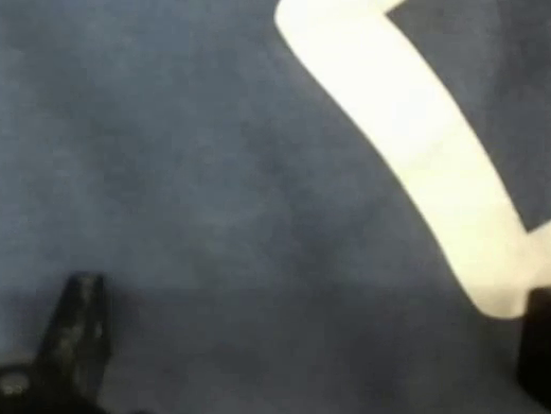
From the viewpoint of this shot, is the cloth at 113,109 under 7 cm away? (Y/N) N.
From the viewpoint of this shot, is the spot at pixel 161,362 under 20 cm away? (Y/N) Y.
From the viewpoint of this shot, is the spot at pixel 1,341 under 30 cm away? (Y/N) Y.
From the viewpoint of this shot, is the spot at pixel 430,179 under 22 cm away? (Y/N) Y.
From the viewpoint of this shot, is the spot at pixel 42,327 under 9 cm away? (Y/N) N.
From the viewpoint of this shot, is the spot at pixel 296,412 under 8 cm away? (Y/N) N.
